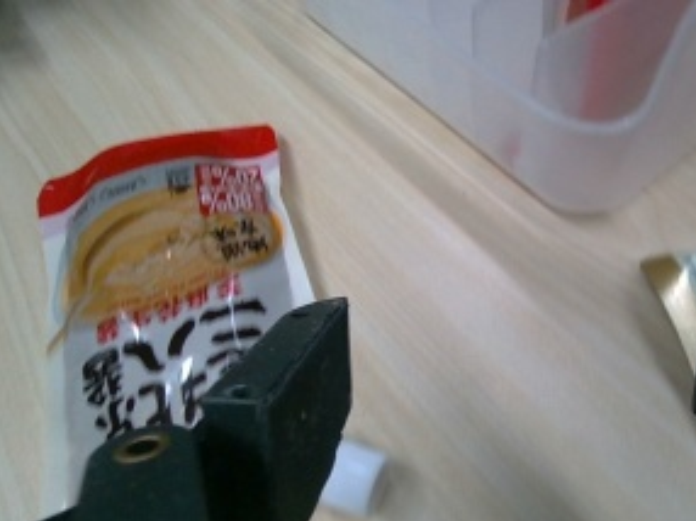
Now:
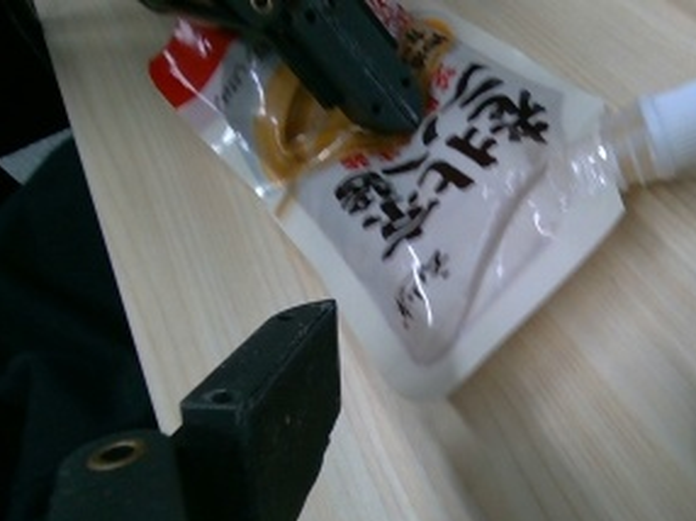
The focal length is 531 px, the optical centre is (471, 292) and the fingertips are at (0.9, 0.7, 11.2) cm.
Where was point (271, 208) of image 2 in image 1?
[47, 339]
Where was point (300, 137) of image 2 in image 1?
[90, 275]
